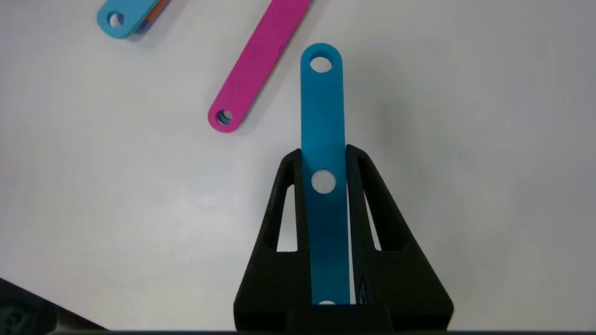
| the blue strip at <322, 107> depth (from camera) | 128 mm. |
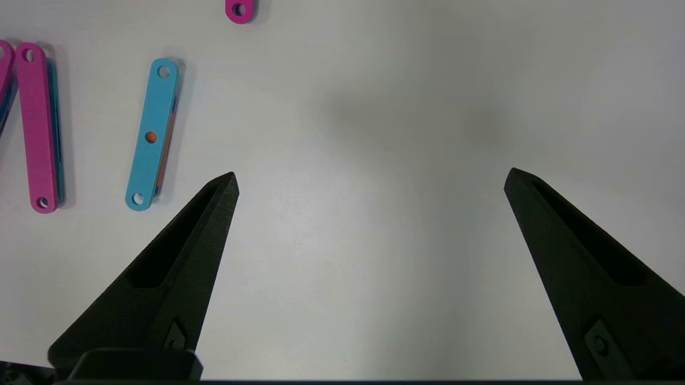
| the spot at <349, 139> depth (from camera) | 277 mm. |
